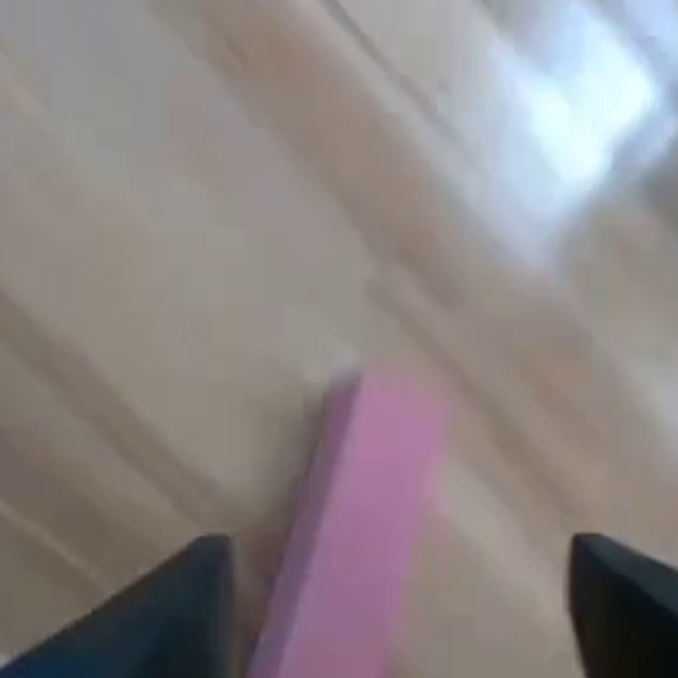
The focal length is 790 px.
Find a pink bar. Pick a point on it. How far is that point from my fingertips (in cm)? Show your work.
Where the fingertips would meet: at (413, 566), depth ≈ 10.9 cm
Pink bar: at (325, 643), depth ≈ 16.7 cm
Forward = object depth - fingertip depth = 16.7 - 10.9 = 5.8 cm
Right of the fingertips ≈ -1.3 cm
Down from the fingertips ≈ 2.6 cm
Distance = √(forward² + right² + down²) = √(5.8² + (-1.3)² + 2.6²) = 6.5 cm
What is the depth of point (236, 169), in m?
0.191
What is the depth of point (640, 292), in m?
0.246
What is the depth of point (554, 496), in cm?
21.4
